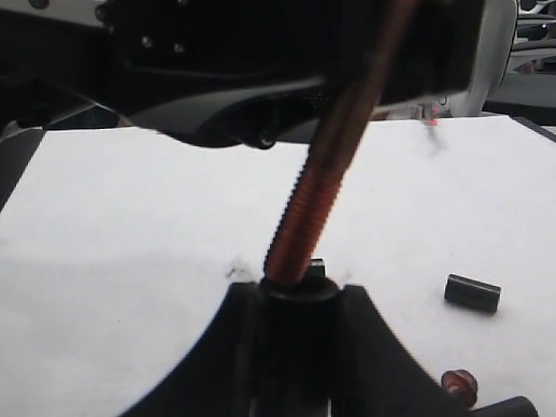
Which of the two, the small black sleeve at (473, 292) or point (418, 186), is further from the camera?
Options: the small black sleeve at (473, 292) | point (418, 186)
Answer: point (418, 186)
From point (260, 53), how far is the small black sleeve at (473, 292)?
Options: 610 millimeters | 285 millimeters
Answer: 285 millimeters
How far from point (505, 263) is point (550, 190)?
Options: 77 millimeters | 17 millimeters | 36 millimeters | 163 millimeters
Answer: 163 millimeters
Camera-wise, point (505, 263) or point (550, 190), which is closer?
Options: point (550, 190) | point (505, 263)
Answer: point (505, 263)
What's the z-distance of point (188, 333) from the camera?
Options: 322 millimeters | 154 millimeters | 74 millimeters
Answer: 322 millimeters
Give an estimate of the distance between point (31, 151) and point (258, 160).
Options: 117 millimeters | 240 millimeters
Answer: 240 millimeters
